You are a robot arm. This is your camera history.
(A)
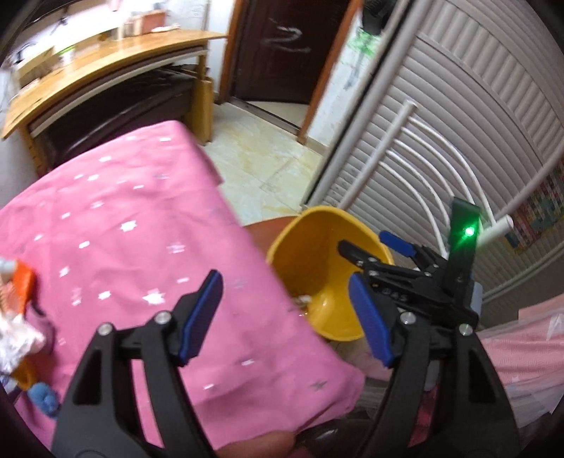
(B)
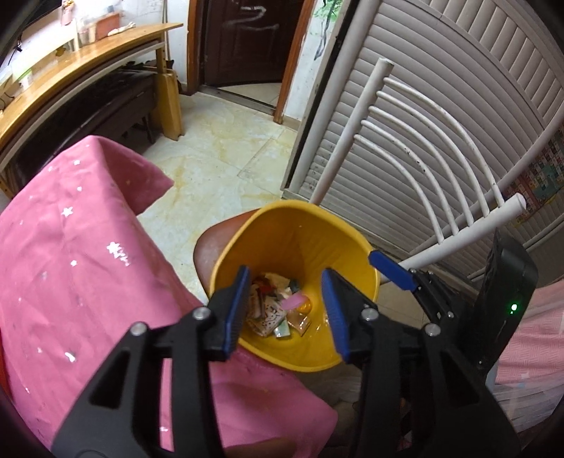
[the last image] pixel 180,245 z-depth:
88.6 cm.
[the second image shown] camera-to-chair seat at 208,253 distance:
48.5 cm.
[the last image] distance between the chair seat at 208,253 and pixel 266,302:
17.7 cm.
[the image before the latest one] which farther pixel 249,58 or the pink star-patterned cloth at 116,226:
Pixel 249,58.
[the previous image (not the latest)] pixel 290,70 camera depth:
161.5 cm.
